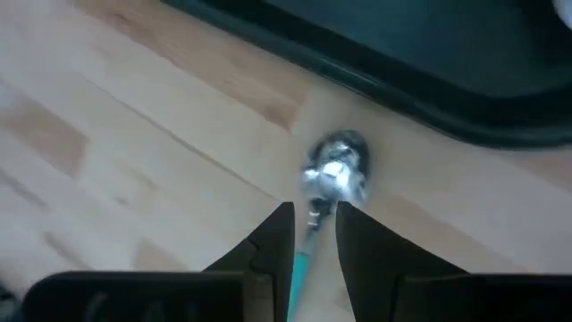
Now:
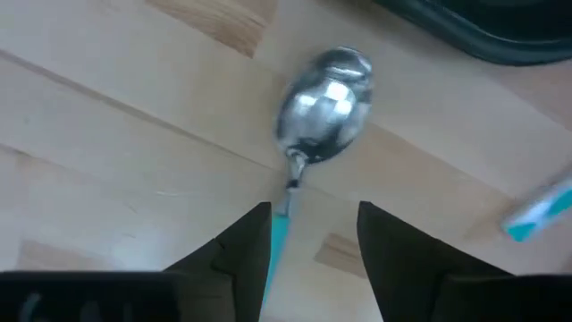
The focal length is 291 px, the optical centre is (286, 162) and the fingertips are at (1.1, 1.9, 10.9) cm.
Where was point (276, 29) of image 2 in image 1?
[307, 113]
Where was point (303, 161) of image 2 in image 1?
[318, 210]
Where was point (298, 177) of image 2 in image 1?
[316, 223]
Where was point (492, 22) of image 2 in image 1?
[470, 116]
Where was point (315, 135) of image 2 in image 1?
[327, 191]
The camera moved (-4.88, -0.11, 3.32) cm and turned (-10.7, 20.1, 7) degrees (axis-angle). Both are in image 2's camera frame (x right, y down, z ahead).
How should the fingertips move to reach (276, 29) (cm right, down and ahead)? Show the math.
Match in image 1: (307, 113)
Lens distortion: small
With the camera's turn undone = (307, 113) rotated by (10.7, -20.1, -7) degrees = (190, 55)
Parallax in x = 190 - 276 = -86 px
Pixels from centre = 190 - 286 = -96 px
Depth = (focal length * move right - pixels from centre * move ahead) / parallax = (291 * (-4.88) - (-96) * 3.32) / (-86) = (-1420.08 - (-318.72)) / (-86) = -1101.36 / (-86) = 12.8 cm
Right of the camera = (x - centre x) * depth / focal length = (276 - 286) * 12.8 / 291 = -0.4 cm
Down from the camera = (y - centre y) * depth / focal length = (29 - 162) * 12.8 / 291 = -5.9 cm
Offset = (right, down, depth) - fingertips = (-0.4, -5.9, 12.8) - (1.1, 1.9, 10.9) = (-1.5, -7.8, 1.9) cm
If I closed now, would that point be between the fingertips? no
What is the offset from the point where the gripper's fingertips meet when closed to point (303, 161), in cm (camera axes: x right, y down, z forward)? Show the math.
Match in image 1: (318, 210)
Lens distortion: small
With the camera's turn undone = (318, 210) rotated by (10.7, -20.1, -7) degrees = (217, 157)
Parallax in x = 217 - 303 = -86 px
Pixels from centre = 217 - 286 = -69 px
Depth = (focal length * move right - pixels from centre * move ahead) / parallax = (291 * (-4.88) - (-69) * 3.32) / (-86) = (-1420.08 - (-229.08)) / (-86) = -1191 / (-86) = 13.8 cm
Right of the camera = (x - centre x) * depth / focal length = (303 - 286) * 13.8 / 291 = 0.8 cm
Down from the camera = (y - centre y) * depth / focal length = (161 - 162) * 13.8 / 291 = 0.0 cm
Offset = (right, down, depth) - fingertips = (0.8, 0.0, 13.8) - (1.1, 1.9, 10.9) = (-0.3, -1.9, 2.9) cm
If I closed now, would that point be between the fingertips? no
